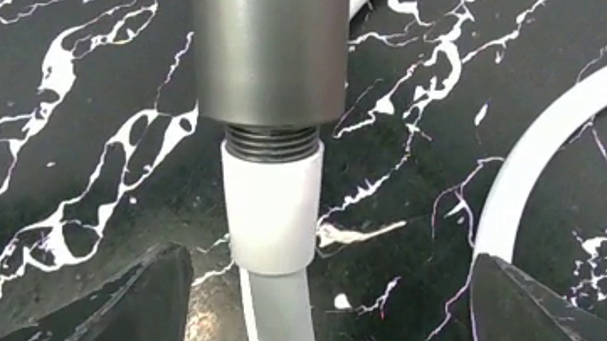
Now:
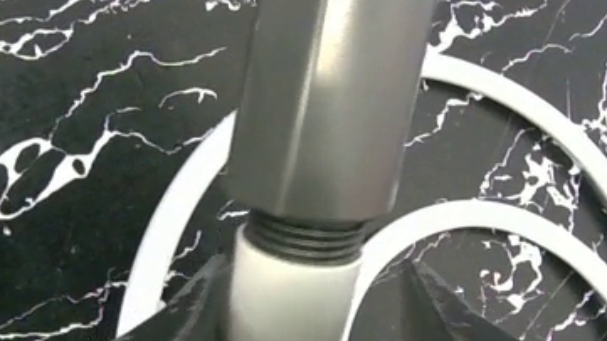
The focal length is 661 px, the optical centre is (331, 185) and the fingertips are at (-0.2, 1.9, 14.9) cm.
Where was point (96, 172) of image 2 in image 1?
[202, 125]
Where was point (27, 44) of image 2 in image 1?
[120, 30]
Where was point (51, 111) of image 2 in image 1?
[152, 82]
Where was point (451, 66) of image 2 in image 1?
out of view
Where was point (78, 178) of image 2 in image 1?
[186, 136]
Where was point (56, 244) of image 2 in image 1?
[178, 201]
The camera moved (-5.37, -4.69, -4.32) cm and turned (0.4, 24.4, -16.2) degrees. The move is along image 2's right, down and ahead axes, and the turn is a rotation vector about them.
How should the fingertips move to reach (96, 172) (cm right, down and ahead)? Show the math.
Same point in image 1: (202, 125)
Lens distortion: small
Corrected for the turn = (202, 125) rotated by (-0.4, -24.4, 16.2) degrees = (-106, 33)
Shift in x = -106 − 96 = -202 px
Pixels from centre = -106 − 331 = -437 px
Depth = (focal length × move right − pixels from centre × move ahead) ÷ shift = (661 × (-5.37) − (-437) × (-4.32)) ÷ (-202) = (-3549.57 − 1887.84) ÷ (-202) = -5437.41 ÷ (-202) = 26.9 cm
Right of the camera = (x − centre x) × depth ÷ focal length = (96 − 331) × 26.9 ÷ 661 = -9.6 cm
Down from the camera = (y − centre y) × depth ÷ focal length = (172 − 185) × 26.9 ÷ 661 = -0.5 cm
Offset = (right, down, depth) − fingertips = (-9.6, -0.5, 26.9) − (-0.2, 1.9, 14.9) = (-9.4, -2.4, 12.0) cm
Would closing now pinch that exact spot? no
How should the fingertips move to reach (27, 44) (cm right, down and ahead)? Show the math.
Same point in image 1: (120, 30)
Lens distortion: small
Corrected for the turn = (120, 30) rotated by (-0.4, -24.4, 16.2) degrees = (-186, -117)
Shift in x = -186 − 27 = -213 px
Pixels from centre = -186 − 331 = -517 px
Depth = (focal length × move right − pixels from centre × move ahead) ÷ shift = (661 × (-5.37) − (-517) × (-4.32)) ÷ (-213) = (-3549.57 − 2233.44) ÷ (-213) = -5783.01 ÷ (-213) = 27.2 cm
Right of the camera = (x − centre x) × depth ÷ focal length = (27 − 331) × 27.2 ÷ 661 = -12.5 cm
Down from the camera = (y − centre y) × depth ÷ focal length = (44 − 185) × 27.2 ÷ 661 = -5.8 cm
Offset = (right, down, depth) − fingertips = (-12.5, -5.8, 27.2) − (-0.2, 1.9, 14.9) = (-12.3, -7.7, 12.3) cm
Would closing now pinch that exact spot? no
